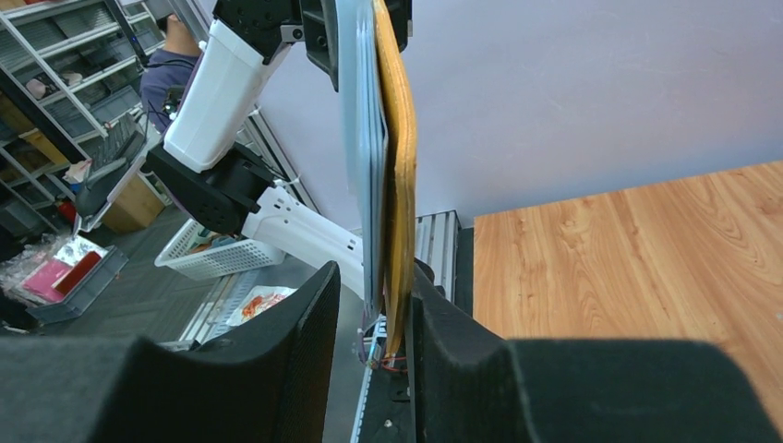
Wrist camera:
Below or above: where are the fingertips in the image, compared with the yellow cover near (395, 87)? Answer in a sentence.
The fingertips appear below the yellow cover near (395, 87) in the image.
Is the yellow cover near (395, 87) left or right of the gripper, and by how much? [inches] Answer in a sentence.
To line the gripper up with the yellow cover near (395, 87), it needs to move 0.3 inches to the right.
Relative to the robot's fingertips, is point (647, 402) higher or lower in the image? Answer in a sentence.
Point (647, 402) is lower in the image.
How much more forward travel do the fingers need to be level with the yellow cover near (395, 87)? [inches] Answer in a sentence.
The axial distance from the jaws to the yellow cover near (395, 87) is 0.6 inches.
